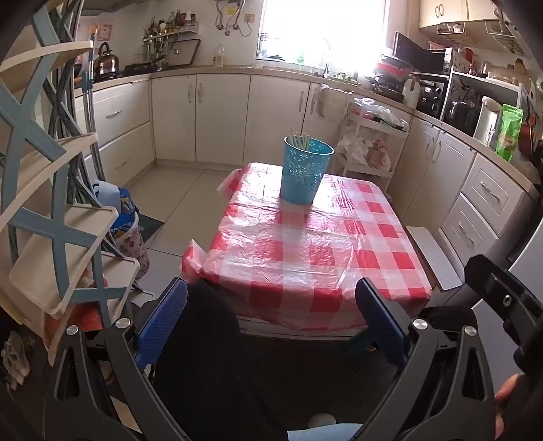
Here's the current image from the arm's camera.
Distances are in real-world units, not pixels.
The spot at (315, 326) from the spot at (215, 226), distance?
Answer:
816mm.
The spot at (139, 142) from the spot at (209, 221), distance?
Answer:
835mm.
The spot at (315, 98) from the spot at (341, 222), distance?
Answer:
985mm.
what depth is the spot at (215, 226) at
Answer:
1086mm.
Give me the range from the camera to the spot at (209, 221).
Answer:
1110mm.
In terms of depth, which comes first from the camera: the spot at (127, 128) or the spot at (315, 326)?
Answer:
The spot at (315, 326).
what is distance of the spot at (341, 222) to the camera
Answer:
533mm.
